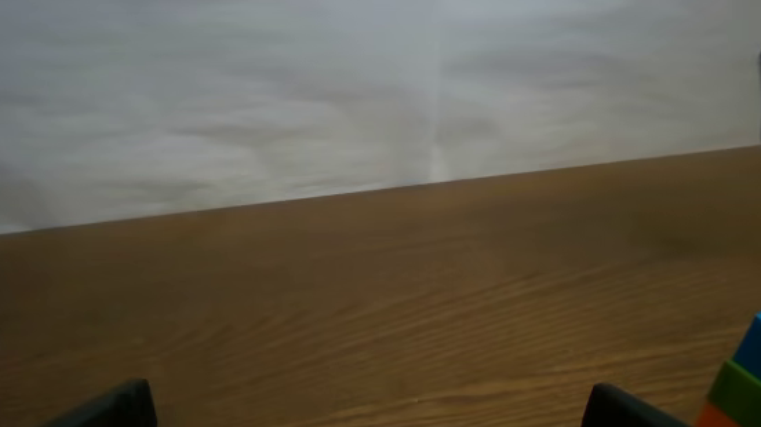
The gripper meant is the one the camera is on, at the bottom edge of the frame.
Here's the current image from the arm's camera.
<question>Horizontal alignment with the orange cube near <714, 423> requires moving which way, left or right?</question>
<answer>right</answer>
<question>Is the green cube near <742, 396> right of the gripper or left of it?</question>
<answer>right</answer>
<question>How far forward along the tool axis does the orange cube near <714, 423> sit relative to the gripper's fingertips in centimeters? Digits only.</question>
<answer>10.6</answer>
<question>What's the approach distance from the fingertips to the green cube near <742, 396> in centimeters? Digits only.</question>
<answer>10.0</answer>
